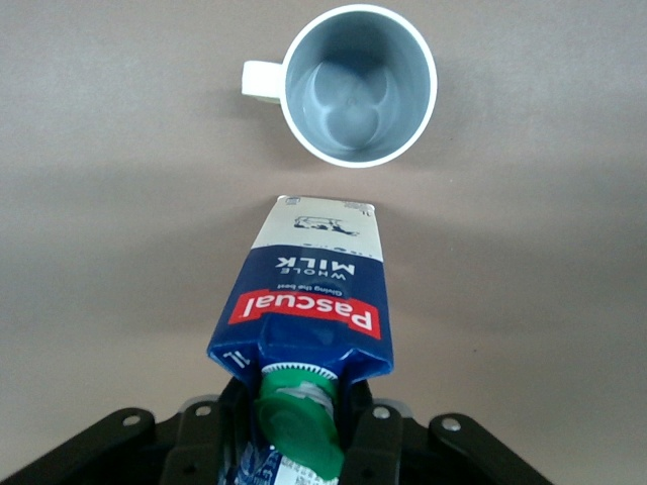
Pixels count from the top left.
Operator: Distance from camera: which is greater, the milk near column 308, row 292 or the surface at column 221, row 66? Tell me briefly.
Robot: That would be the surface at column 221, row 66.
Operator: Distance between the surface at column 103, row 297 and the milk near column 308, row 292 please
Answer in centimetres. Tell me briefly.
Robot: I'd say 27.2 cm.
Operator: Tell me how far into the scene the surface at column 35, row 44 sits, measured from the camera. Answer in centimetres. Tell me briefly.
Robot: It's 29.1 cm away.
Operator: Looking at this photo, what's the depth of the surface at column 103, row 297? Answer in centimetres. Tell me briefly.
Robot: Approximately 34.9 cm.
Operator: Who's farther from the camera here, the surface at column 407, row 115 or the surface at column 235, row 248? Tell me briefly.
Robot: The surface at column 235, row 248 is deeper.
Operator: So how far away from us is the surface at column 290, row 133 in this picture? Answer in centimetres. Tell me briefly.
Robot: The surface at column 290, row 133 sits about 30.3 cm away.
Operator: Give the depth of the surface at column 108, row 166 relative to the camera. Answer in centimetres. Tell me briefly.
Robot: Roughly 31.5 cm.
